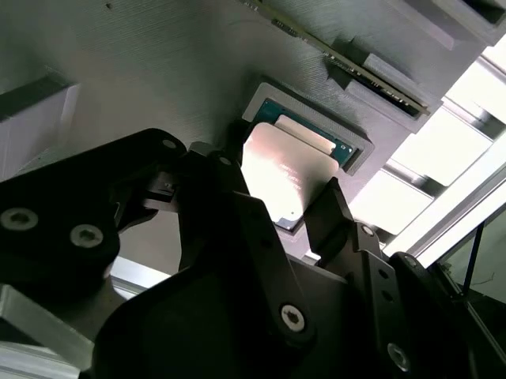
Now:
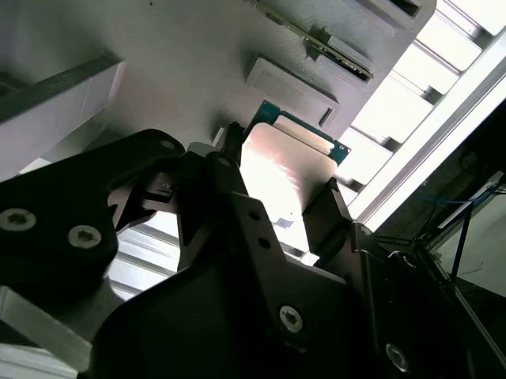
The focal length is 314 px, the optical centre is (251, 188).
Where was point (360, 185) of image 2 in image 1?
[389, 235]
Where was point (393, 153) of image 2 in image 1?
[434, 198]
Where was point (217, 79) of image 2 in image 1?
[204, 108]
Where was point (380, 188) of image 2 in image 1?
[415, 238]
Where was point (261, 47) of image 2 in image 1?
[265, 67]
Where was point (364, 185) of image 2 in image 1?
[394, 235]
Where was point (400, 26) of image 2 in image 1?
[468, 36]
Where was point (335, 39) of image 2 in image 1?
[375, 59]
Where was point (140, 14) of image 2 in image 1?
[93, 21]
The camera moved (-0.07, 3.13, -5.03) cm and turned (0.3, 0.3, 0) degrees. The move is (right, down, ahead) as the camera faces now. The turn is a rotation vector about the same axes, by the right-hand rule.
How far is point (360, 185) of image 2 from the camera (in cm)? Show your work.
Same point in image 1: (389, 235)
Lens distortion: small
With the camera's turn undone = (389, 235) rotated by (-0.3, -0.3, 0) degrees = (387, 237)
Disparity in y = 237 - 185 = 52 px
Pixels from centre = 237 - 188 = 49 px
Depth = (focal length · move down - pixels from centre · move ahead) / disparity = (314 · 3.13 - 49 · (-5.03)) / 52 = (982.82 - (-246.47)) / 52 = 1229.29 / 52 = 23.6 cm
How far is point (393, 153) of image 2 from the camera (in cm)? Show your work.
Same point in image 1: (434, 198)
Lens distortion: small
With the camera's turn undone = (434, 198) rotated by (-0.3, -0.3, 0) degrees = (432, 200)
Disparity in y = 200 - 153 = 47 px
Pixels from centre = 200 - 188 = 12 px
Depth = (focal length · move down - pixels from centre · move ahead) / disparity = (314 · 3.13 - 12 · (-5.03)) / 47 = (982.82 - (-60.36)) / 47 = 1043.18 / 47 = 22.2 cm
